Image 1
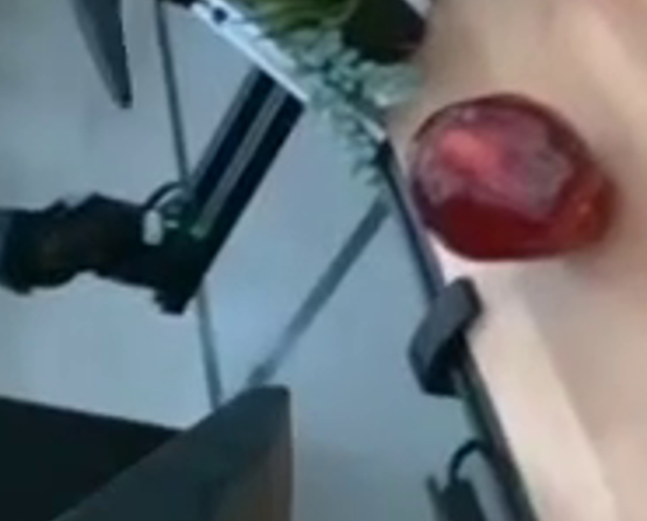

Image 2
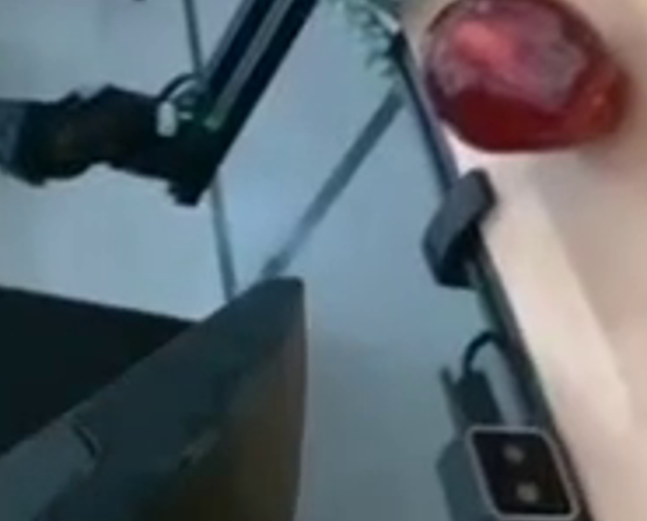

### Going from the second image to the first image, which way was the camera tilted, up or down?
up

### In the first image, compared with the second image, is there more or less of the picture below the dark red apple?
less

